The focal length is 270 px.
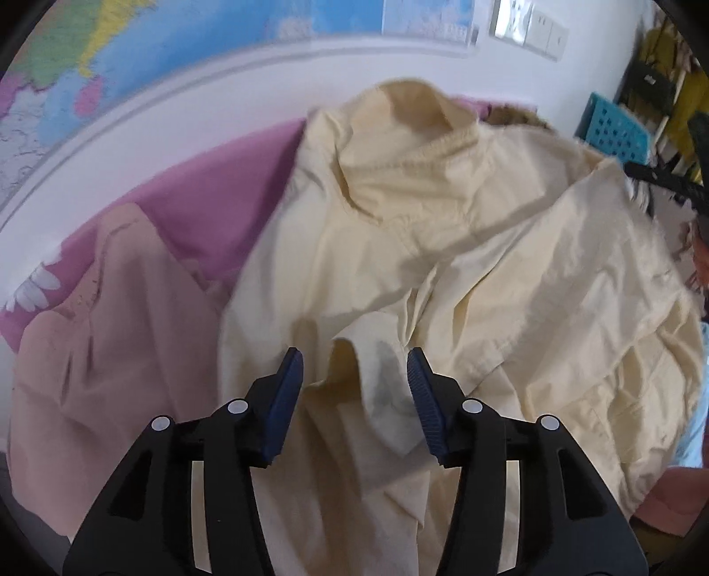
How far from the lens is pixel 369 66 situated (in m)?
0.214

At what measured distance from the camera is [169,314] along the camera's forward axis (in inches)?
5.41

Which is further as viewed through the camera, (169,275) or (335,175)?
(335,175)

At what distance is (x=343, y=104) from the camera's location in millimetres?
240

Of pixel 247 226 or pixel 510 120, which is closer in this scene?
pixel 247 226

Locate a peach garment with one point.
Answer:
[111,355]

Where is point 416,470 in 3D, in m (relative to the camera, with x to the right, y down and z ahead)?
(0.025, 0.075, 0.093)

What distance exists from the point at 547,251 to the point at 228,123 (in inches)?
11.62

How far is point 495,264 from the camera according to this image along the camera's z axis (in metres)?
0.158

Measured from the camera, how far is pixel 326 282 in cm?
17.2

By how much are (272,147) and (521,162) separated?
246 mm

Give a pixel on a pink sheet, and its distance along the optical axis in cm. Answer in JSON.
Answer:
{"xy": [213, 200], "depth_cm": 22.6}

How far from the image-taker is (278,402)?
80 millimetres

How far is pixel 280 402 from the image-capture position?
81mm

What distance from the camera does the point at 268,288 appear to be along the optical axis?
142 mm

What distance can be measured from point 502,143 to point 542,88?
34.8 centimetres

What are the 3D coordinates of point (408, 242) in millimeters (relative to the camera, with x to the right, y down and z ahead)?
(41, -37, 212)

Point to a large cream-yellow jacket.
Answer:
[465,248]

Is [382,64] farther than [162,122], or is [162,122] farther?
[382,64]

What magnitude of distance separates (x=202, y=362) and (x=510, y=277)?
198 mm
